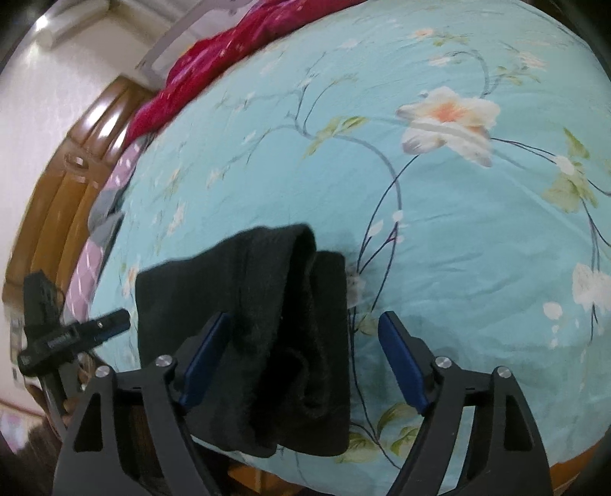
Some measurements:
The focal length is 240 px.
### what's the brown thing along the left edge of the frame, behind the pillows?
It's a glossy brown wooden headboard.

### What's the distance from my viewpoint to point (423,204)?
14.0cm.

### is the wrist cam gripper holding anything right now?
No, its jaws are open

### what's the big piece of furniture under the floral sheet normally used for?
Sleeping or lying down

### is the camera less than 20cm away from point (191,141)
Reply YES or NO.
NO.

